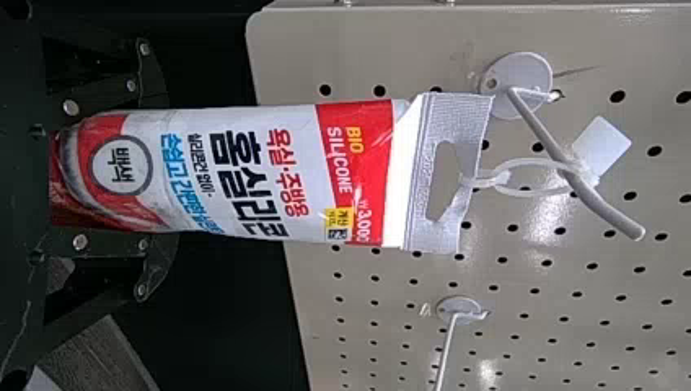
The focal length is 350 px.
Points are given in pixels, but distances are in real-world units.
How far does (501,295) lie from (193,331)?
0.320 meters

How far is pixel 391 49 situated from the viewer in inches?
6.84

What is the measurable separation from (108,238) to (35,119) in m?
0.037

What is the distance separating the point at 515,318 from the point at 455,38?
8.58 inches

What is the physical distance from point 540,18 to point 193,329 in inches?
16.21

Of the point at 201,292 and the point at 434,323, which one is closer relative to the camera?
the point at 434,323

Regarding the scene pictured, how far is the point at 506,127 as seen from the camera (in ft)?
0.616

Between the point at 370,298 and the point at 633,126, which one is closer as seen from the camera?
the point at 633,126

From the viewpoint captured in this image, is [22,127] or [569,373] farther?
[569,373]

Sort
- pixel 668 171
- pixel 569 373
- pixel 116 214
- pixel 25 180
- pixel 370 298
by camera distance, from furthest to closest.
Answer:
1. pixel 569 373
2. pixel 370 298
3. pixel 668 171
4. pixel 116 214
5. pixel 25 180

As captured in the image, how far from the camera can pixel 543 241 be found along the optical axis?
0.748ft

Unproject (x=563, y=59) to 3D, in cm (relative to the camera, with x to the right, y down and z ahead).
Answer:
(10.3, -6.4, 16.5)

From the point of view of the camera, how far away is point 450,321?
269 mm

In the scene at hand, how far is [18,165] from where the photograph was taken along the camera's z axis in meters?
0.077

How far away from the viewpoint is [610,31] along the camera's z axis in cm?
15.6

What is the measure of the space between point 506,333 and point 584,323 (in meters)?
0.057

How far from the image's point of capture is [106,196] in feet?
0.322

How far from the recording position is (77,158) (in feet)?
0.316

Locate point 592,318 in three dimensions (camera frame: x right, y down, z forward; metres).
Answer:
(0.186, 0.094, 0.263)

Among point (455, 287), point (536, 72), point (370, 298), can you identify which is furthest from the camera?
point (370, 298)

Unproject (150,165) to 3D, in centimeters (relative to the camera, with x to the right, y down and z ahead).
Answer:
(-5.2, -0.8, 9.3)

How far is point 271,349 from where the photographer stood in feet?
1.257
